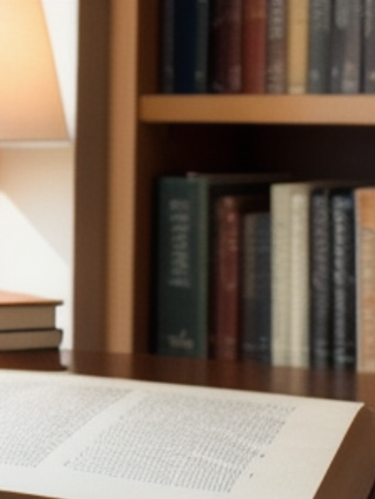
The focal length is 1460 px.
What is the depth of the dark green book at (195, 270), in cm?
195.4
